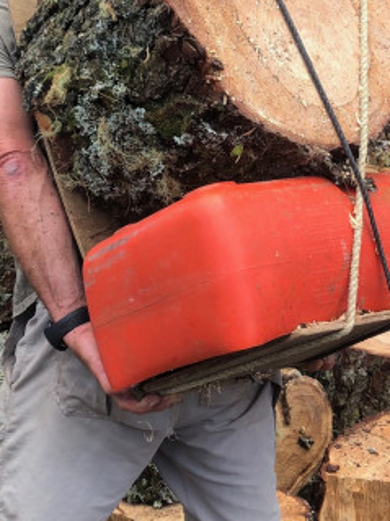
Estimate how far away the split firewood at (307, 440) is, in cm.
265.8
